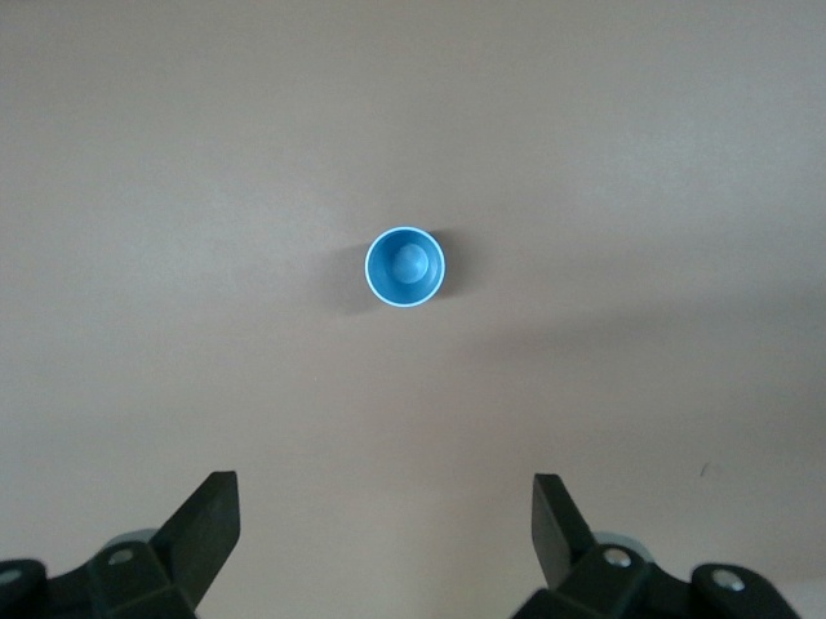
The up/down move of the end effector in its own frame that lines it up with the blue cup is 3.6 inches up.
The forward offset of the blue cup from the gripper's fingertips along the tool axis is 16.6 inches.
